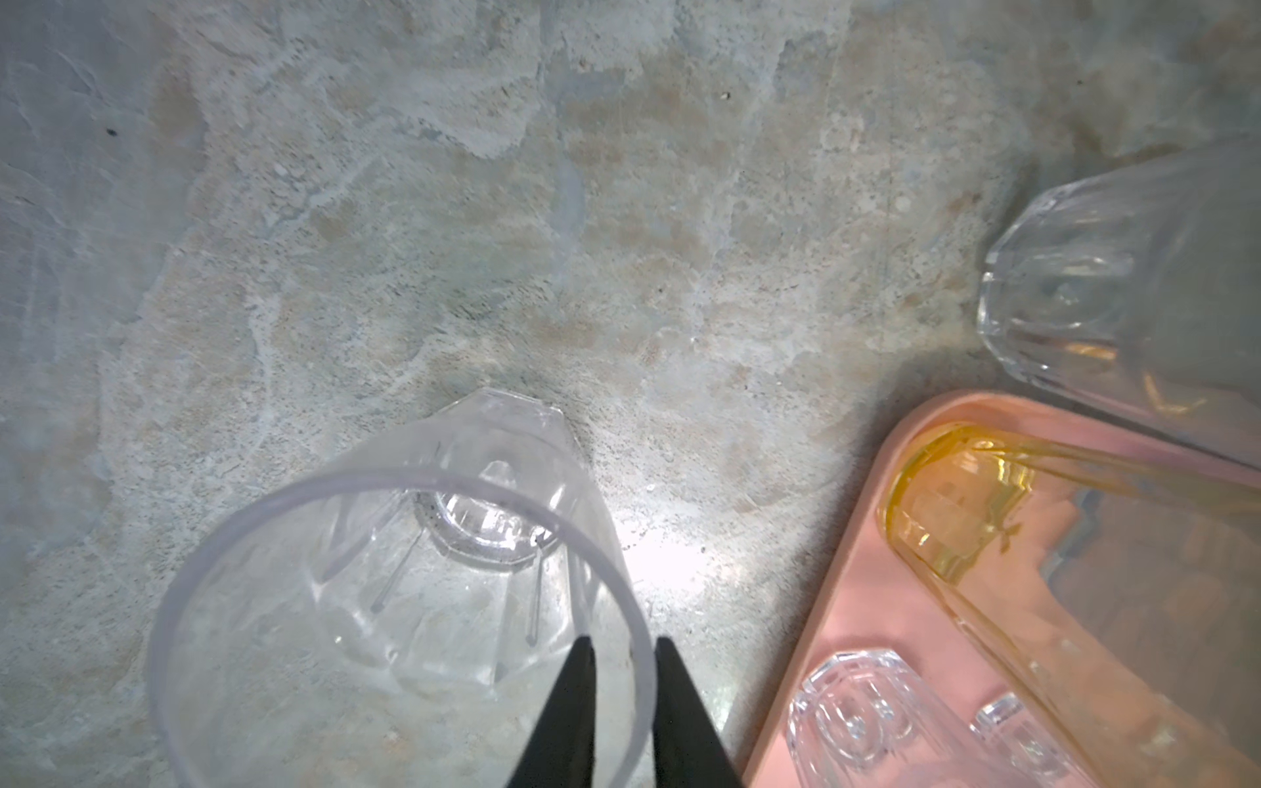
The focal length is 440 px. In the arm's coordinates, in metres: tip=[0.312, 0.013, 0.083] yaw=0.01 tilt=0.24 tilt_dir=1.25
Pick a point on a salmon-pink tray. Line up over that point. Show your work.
Salmon-pink tray: pixel (873, 605)
Spot straight below the gripper: (607, 491)
Offset right in the picture ≈ 0.113 m
Offset up in the picture ≈ -0.055 m
Picture right, in the arm's axes = (cos(yaw), sin(yaw)) = (cos(0.01), sin(0.01)) = (1.000, 0.010)
Picture up, in the arm's axes = (-sin(yaw), cos(yaw)) = (-0.010, 1.000)
Move = offset right * picture right + offset up * picture up = 0.113 * (1.000, 0.010) + (-0.055) * (-0.010, 1.000) = (0.114, -0.054) m
Goal = tip + move = (0.312, 0.013) + (0.114, -0.054) = (0.426, -0.041) m
Distance to move = sqrt(0.114^2 + (-0.054)^2) = 0.126 m
Lined up before moving (within 0.02 m)? 0.126 >= 0.02, so no
